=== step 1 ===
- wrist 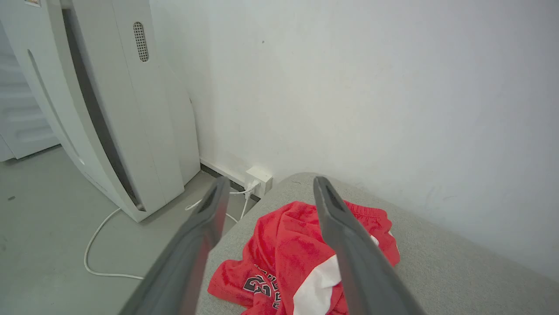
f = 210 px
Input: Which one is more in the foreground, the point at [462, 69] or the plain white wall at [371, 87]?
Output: The point at [462, 69]
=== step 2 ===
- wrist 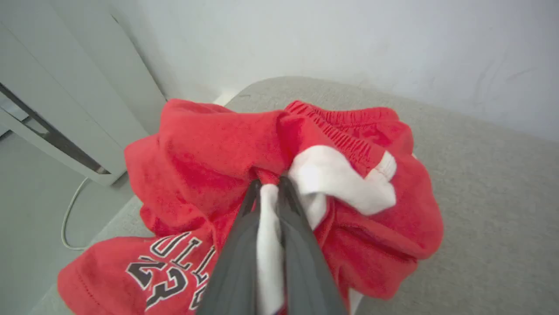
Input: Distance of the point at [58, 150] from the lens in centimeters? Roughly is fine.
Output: 51 centimeters
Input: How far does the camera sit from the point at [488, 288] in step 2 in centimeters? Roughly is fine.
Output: 11 centimeters
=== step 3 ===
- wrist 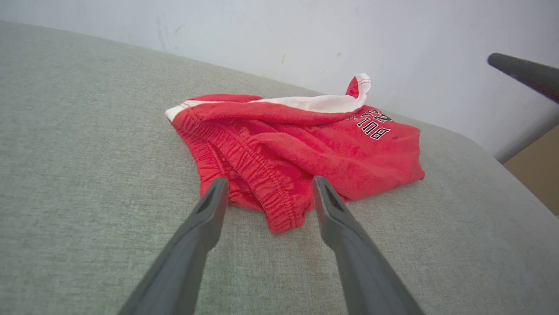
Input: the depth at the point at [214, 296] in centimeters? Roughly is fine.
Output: 12 centimeters
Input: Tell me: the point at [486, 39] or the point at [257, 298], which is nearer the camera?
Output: The point at [257, 298]
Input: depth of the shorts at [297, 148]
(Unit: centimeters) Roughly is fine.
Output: 16 centimeters
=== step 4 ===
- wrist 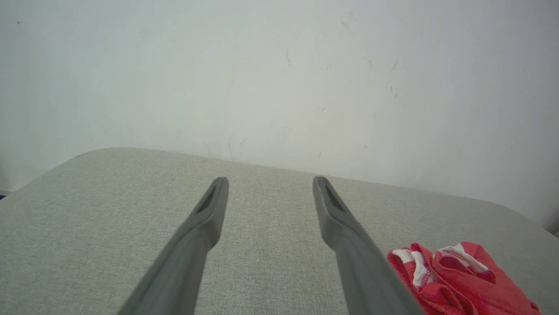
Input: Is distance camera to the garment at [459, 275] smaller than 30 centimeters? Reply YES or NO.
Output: YES
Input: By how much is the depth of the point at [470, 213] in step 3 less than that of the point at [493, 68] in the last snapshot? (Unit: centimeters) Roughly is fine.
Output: 27 centimeters
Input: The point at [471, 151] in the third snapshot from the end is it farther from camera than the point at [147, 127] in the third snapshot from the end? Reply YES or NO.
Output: NO
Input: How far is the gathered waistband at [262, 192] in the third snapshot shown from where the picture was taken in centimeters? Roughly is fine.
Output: 15 centimeters
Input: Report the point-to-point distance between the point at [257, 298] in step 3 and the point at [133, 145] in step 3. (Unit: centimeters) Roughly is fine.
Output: 15 centimeters
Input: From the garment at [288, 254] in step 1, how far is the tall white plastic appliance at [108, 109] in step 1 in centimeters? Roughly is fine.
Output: 54 centimeters
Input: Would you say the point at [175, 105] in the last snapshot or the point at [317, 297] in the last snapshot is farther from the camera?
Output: The point at [175, 105] in the last snapshot
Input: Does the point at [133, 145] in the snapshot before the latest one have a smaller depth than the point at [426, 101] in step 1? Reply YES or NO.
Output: YES
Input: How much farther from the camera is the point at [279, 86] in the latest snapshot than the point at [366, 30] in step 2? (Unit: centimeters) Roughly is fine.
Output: 23 centimeters
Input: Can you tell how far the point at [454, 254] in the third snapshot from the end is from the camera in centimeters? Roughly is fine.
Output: 13 centimeters
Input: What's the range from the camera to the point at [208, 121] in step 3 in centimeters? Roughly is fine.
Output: 16 centimeters
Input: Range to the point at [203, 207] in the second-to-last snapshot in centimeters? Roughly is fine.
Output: 9 centimeters
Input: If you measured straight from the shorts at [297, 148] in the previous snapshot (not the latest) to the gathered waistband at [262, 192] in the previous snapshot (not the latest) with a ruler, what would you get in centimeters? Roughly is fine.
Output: 4 centimeters
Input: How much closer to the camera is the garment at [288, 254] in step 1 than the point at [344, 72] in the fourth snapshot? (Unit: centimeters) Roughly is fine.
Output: 26 centimeters
